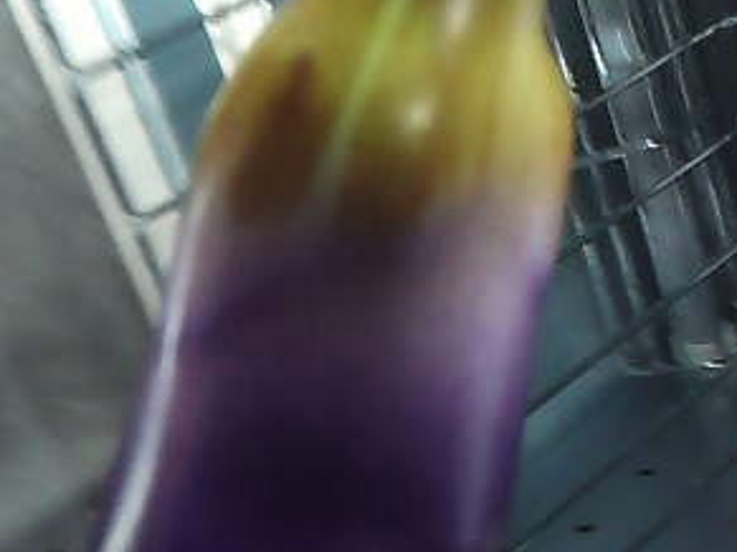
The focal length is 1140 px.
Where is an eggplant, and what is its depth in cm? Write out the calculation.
Position in the image: (297, 545)
Edges: (160, 332), (525, 388)
Apparent span = sqrt((525 - 160)^2 + (388 - 332)^2) = 369 px
True span: about 3.3 cm
Depth = focal length * true span / apparent span = 1140 * 3.3 / 369 = 10.2 cm
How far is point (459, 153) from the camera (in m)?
0.096
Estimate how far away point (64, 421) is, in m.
0.253
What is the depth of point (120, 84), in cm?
25.5
